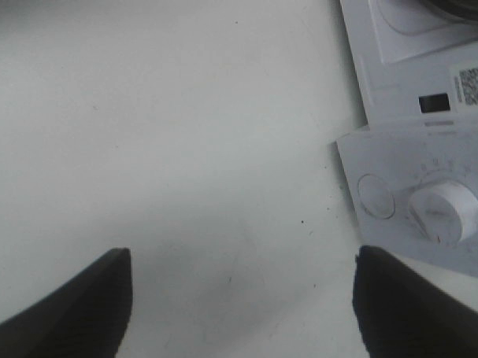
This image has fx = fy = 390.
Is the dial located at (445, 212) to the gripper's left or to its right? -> Should be right.
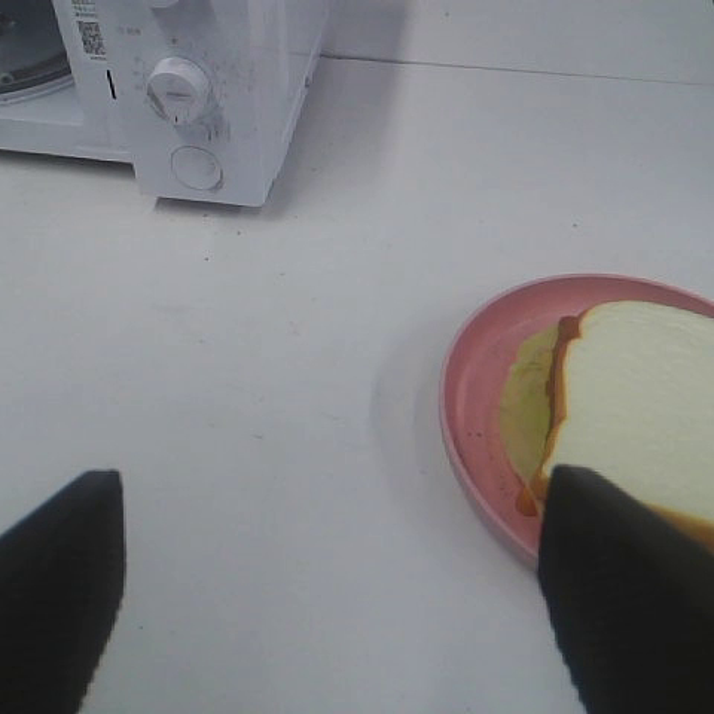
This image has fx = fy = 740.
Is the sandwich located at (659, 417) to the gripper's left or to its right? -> Should be right.
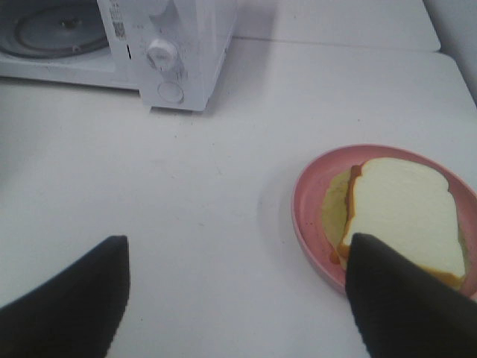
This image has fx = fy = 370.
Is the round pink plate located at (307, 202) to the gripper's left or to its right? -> Should be right.
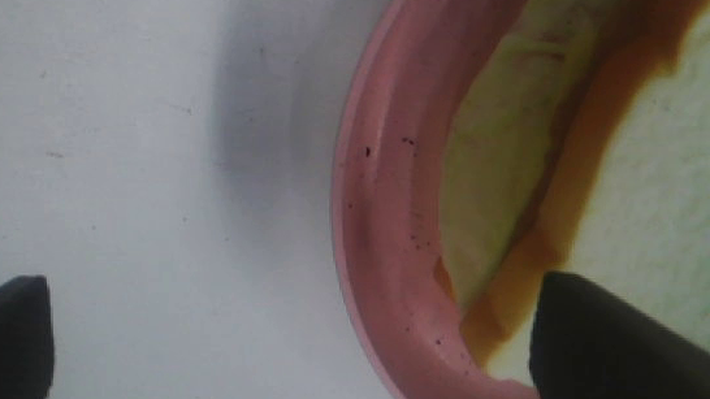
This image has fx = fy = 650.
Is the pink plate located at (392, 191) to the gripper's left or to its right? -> Should be right.
